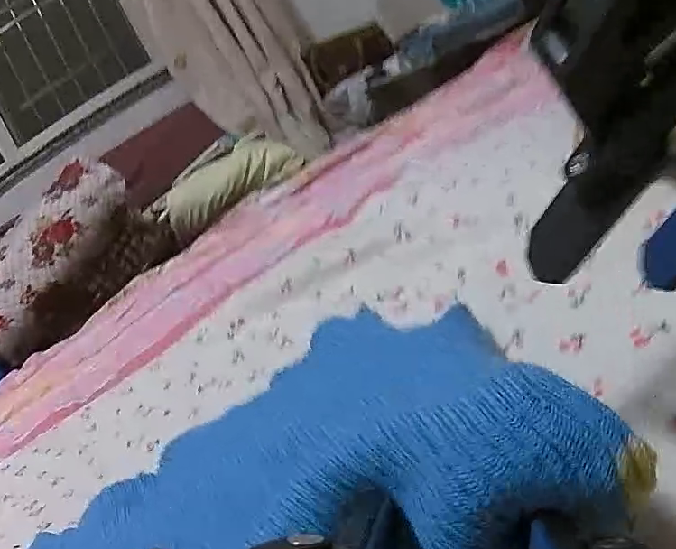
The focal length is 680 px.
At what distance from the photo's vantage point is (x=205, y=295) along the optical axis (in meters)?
0.743

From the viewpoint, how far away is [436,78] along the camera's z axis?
170.3 centimetres

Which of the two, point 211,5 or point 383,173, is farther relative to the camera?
point 211,5

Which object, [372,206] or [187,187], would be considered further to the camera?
[187,187]

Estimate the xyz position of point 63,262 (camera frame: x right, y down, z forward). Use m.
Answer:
(-0.722, -0.047, 1.669)

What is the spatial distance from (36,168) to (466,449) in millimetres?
2427

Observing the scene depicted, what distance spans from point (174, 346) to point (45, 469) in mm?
169

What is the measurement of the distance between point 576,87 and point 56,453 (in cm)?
53.1

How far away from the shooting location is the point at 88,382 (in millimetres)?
691

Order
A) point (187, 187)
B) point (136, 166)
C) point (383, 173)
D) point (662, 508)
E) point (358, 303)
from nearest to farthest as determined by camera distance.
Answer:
point (662, 508) < point (358, 303) < point (383, 173) < point (187, 187) < point (136, 166)

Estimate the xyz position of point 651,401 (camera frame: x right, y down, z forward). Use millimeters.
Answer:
(102, 41, 202)

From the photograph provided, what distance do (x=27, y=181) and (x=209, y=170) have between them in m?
0.885

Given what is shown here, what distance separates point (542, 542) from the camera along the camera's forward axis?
0.107 metres

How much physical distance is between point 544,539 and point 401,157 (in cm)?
77.5

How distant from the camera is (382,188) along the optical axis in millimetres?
741

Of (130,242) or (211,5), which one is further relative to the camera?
(211,5)

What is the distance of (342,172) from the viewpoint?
987 mm

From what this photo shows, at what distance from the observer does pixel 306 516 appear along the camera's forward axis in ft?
0.457

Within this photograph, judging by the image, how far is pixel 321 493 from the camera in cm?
13.9

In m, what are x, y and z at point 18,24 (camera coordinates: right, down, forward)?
(-1.259, -0.976, 2.274)

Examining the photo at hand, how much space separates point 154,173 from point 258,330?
173.3 centimetres

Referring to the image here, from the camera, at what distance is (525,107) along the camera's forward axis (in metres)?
0.790

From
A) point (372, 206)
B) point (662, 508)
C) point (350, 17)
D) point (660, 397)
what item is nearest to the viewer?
point (662, 508)
